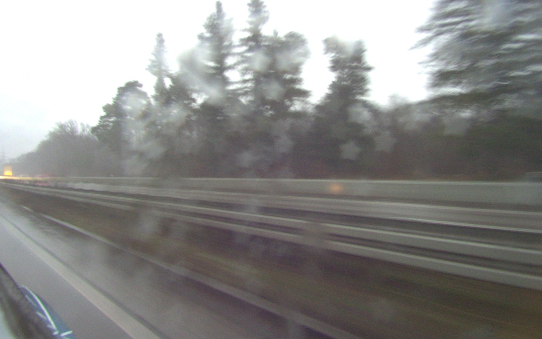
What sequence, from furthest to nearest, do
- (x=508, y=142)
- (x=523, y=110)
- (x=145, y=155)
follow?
(x=145, y=155) → (x=508, y=142) → (x=523, y=110)

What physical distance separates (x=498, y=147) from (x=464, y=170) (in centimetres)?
2596

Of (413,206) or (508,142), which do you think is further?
(508,142)

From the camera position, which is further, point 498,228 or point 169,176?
point 169,176

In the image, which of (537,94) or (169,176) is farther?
(169,176)

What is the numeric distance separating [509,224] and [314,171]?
213 centimetres

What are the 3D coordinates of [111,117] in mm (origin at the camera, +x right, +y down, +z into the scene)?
(-39922, -12842, 72425)

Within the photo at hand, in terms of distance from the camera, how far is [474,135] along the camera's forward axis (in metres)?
22.6

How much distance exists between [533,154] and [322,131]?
17712 millimetres

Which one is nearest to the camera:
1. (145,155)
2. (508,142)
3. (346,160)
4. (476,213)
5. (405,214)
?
(476,213)

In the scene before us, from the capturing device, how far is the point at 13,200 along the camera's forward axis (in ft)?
49.3

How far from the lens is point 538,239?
2.78 meters

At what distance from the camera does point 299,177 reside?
13.4ft

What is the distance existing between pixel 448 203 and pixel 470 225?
0.67 metres

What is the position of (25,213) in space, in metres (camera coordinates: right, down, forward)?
(-9.70, 1.74, 11.31)

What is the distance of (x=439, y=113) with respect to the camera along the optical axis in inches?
996

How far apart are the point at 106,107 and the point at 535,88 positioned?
272 feet

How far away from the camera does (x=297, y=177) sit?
4.09m

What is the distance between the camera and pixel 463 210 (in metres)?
2.78

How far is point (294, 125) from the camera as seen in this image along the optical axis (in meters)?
32.1

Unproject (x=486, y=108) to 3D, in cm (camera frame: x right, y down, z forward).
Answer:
(1946, -515, 2490)

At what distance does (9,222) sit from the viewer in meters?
9.12

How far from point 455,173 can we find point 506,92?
24.6 metres
